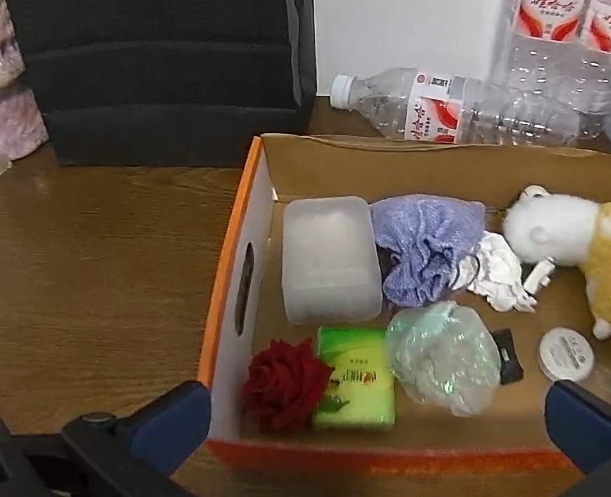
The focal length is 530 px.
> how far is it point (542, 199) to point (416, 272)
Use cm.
Around 12.7 cm, point to point.
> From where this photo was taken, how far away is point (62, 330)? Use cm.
The camera is 37.2 cm from point (62, 330).
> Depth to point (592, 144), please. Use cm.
Point (592, 144) sits about 46.4 cm away.
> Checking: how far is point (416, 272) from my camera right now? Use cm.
29.9 cm or so.
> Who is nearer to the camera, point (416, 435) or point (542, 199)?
It looks like point (416, 435) is nearer.
